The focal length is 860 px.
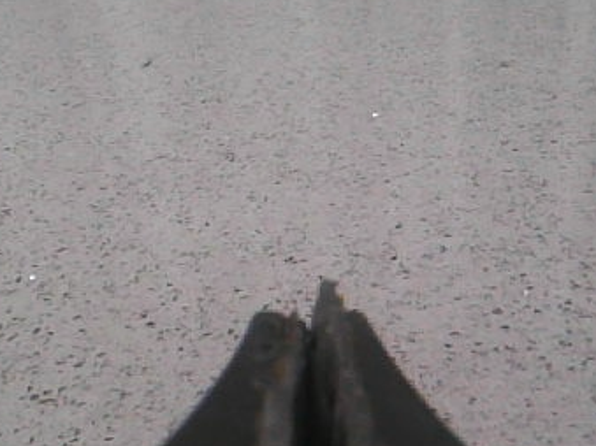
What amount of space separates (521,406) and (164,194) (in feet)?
0.517

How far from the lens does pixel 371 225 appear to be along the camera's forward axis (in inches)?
11.44

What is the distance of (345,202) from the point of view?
12.04 inches

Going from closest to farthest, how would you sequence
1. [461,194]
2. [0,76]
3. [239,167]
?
1. [461,194]
2. [239,167]
3. [0,76]

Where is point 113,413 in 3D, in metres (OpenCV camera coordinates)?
(-0.046, 0.047, 0.219)

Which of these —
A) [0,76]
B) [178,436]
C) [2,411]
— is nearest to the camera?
[178,436]

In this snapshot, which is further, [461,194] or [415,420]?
[461,194]

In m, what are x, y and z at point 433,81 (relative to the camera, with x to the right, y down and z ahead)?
(0.064, -0.067, 0.402)

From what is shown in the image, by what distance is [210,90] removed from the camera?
0.407 m

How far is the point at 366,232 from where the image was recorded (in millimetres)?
287

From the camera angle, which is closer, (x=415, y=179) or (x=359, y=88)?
(x=415, y=179)

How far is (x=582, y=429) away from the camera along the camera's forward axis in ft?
0.676

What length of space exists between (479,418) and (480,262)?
0.225 ft

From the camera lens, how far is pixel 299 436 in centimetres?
9.6

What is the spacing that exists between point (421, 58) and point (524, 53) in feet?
0.170

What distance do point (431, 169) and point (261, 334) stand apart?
0.221 m

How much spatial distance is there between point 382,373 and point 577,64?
1.146 feet

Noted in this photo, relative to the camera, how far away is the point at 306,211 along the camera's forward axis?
30.1cm

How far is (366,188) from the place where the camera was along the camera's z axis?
314 millimetres

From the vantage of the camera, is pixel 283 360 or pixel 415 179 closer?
pixel 283 360

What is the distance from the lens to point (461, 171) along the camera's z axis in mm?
321

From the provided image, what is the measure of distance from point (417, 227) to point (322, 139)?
0.079 metres

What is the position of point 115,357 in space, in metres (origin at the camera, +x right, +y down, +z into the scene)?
(-0.050, 0.036, 0.238)
